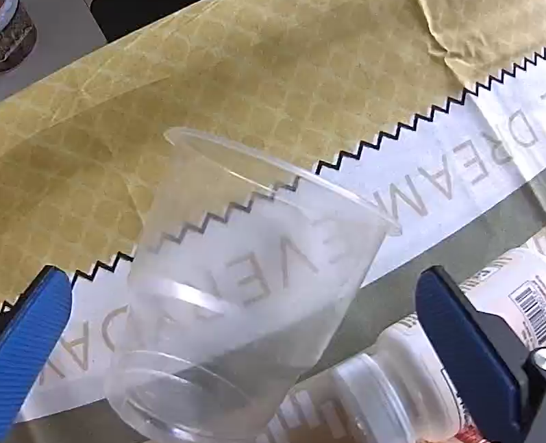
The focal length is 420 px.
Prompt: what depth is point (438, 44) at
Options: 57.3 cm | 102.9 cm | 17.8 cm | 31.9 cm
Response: 17.8 cm

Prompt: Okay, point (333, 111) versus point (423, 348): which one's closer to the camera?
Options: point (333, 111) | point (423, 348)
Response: point (423, 348)

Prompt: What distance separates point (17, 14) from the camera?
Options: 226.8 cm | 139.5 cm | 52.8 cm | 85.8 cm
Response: 85.8 cm

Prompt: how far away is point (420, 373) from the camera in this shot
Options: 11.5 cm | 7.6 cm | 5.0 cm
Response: 11.5 cm

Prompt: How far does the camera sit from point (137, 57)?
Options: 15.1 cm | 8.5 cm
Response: 15.1 cm

